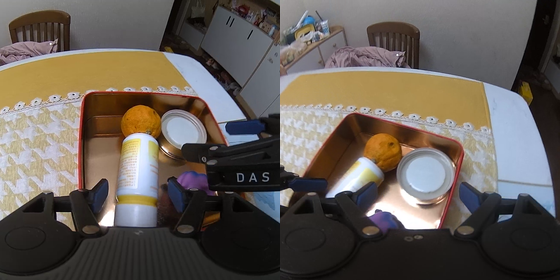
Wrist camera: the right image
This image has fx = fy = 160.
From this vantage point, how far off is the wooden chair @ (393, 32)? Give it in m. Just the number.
0.858
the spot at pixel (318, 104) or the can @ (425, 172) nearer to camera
can @ (425, 172)
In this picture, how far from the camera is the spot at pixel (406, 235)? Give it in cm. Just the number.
5.3
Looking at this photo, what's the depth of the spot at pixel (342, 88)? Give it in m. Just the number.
0.384
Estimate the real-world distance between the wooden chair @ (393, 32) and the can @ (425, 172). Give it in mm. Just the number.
997
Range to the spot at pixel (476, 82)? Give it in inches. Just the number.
15.5
